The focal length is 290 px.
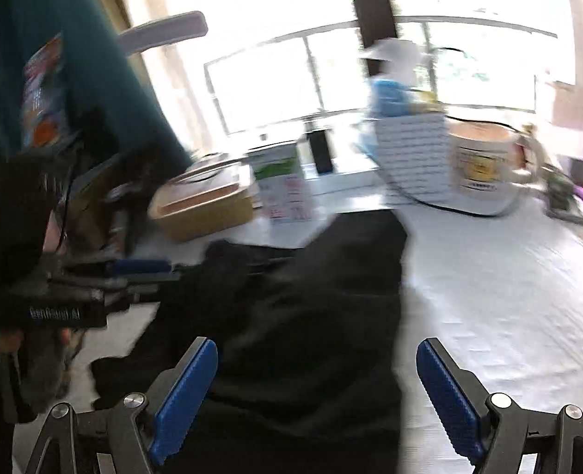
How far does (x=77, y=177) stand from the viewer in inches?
16.69

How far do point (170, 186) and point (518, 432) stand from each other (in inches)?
19.22

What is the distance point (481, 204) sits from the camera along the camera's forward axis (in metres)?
0.288

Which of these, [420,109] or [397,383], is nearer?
[397,383]

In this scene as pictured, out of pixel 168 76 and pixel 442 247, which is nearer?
pixel 442 247

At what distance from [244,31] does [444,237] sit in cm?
196.2

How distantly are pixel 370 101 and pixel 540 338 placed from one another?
0.935 feet

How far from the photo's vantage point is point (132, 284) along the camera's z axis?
0.158 metres

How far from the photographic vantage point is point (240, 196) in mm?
379

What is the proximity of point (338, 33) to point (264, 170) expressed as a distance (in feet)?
5.512

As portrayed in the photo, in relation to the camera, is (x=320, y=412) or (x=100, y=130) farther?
(x=100, y=130)

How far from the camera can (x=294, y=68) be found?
5.477ft

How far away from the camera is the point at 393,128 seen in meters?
0.284

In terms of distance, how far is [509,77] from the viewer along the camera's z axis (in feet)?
4.102

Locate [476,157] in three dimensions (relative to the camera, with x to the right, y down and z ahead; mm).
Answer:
(213, -100, 274)

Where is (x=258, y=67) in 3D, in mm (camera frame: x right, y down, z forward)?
(-246, -1168, 1709)

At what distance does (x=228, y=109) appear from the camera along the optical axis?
1950mm
